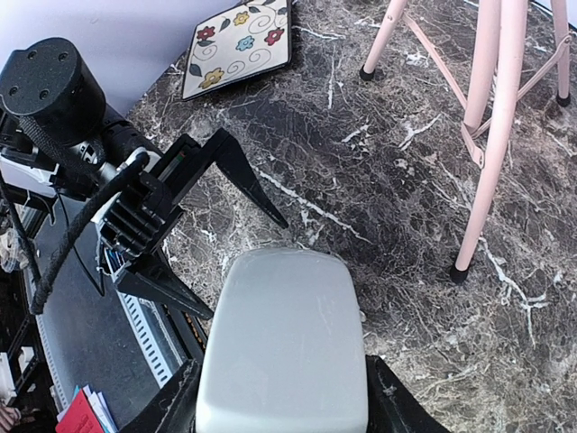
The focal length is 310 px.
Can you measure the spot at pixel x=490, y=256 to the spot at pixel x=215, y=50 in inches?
21.3
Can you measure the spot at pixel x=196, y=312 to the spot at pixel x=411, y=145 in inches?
11.4
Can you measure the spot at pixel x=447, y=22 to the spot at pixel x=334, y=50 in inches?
7.1
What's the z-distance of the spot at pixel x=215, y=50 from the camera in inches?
19.9
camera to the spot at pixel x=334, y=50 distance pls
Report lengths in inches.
16.1
